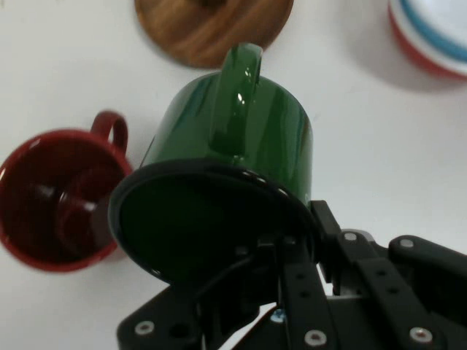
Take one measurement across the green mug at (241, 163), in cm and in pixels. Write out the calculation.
True size ~ 10.4 cm
Opposite edges: (123, 248), (307, 116)
Apparent size = sqrt((307 - 123)**2 + (248 - 116)**2) = 226 px
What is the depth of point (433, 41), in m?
0.357
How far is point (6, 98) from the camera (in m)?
0.403
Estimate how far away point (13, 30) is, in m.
0.418
